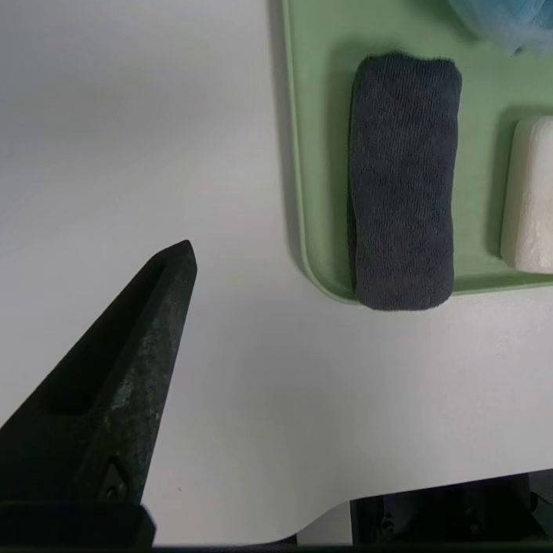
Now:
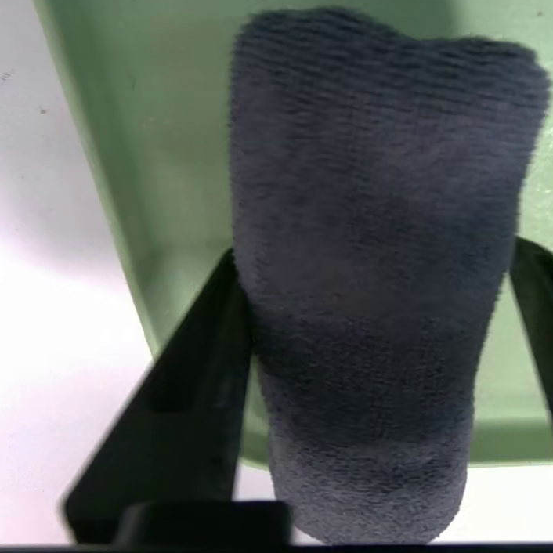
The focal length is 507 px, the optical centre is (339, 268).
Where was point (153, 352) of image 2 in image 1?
[288, 234]
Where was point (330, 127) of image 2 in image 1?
[401, 85]
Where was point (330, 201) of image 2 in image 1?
[401, 111]
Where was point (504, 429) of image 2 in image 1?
[468, 281]
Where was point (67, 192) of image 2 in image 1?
[263, 143]
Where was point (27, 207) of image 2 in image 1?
[243, 151]
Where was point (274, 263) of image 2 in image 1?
[378, 140]
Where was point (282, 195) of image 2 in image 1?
[383, 111]
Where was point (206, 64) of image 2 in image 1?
[335, 86]
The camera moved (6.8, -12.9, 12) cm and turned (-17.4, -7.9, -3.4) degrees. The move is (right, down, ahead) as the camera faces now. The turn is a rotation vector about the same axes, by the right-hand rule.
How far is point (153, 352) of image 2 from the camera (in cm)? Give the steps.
Same point in image 1: (288, 234)
Lens distortion: small
Without the rotation = (288, 234) rotated by (17.4, 7.9, 3.4) degrees = (365, 70)
Shift in y = 70 - 352 = -282 px
Pixels from centre = 70 - 268 = -198 px
Depth = (focal length · move down - pixels from centre · move ahead) / shift = (507 · (-12.9) - (-198) · 12) / (-282) = (-6540.3 - (-2376)) / (-282) = -4164.3 / (-282) = 14.8 cm
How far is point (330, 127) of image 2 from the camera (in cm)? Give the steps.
Same point in image 1: (401, 85)
Lens distortion: small
Without the rotation = (401, 85) rotated by (17.4, 7.9, 3.4) degrees = (511, -120)
Shift in y = -120 - 127 = -247 px
Pixels from centre = -120 - 268 = -388 px
Depth = (focal length · move down - pixels from centre · move ahead) / shift = (507 · (-12.9) - (-388) · 12) / (-247) = (-6540.3 - (-4656)) / (-247) = -1884.3 / (-247) = 7.6 cm
